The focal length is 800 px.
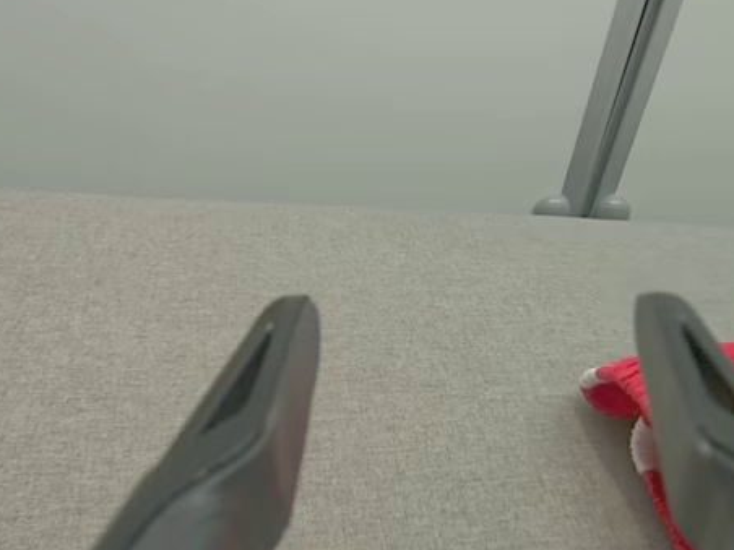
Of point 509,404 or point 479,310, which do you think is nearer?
point 509,404

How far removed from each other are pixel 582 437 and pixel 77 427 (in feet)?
0.59

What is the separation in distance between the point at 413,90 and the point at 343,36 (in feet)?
0.26

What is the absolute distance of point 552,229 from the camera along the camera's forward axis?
471 mm

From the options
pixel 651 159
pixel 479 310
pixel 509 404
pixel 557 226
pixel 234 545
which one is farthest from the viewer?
pixel 651 159

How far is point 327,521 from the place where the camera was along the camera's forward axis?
0.27 m

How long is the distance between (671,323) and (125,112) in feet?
2.17

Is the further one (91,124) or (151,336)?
(91,124)

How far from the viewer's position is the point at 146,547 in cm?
7.4

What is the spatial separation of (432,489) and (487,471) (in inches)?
0.87

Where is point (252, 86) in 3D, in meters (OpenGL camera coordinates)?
(-0.096, 0.159, -0.692)

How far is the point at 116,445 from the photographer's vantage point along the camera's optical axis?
0.945 feet

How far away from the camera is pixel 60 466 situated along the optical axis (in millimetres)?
280

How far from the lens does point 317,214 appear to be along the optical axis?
460 millimetres

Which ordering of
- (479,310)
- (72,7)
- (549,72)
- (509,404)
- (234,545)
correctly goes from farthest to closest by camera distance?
(549,72) → (72,7) → (479,310) → (509,404) → (234,545)

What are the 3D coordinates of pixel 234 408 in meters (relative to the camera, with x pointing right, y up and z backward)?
(-0.014, -0.015, -0.093)

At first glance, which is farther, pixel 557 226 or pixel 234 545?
pixel 557 226

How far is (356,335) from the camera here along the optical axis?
1.150ft

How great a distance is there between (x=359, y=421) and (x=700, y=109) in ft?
2.02

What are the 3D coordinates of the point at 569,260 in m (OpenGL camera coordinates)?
(0.111, 0.007, -0.435)

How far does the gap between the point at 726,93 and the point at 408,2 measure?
1.132 ft

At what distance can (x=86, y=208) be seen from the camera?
0.44 m

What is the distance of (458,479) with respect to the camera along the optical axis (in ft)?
0.94
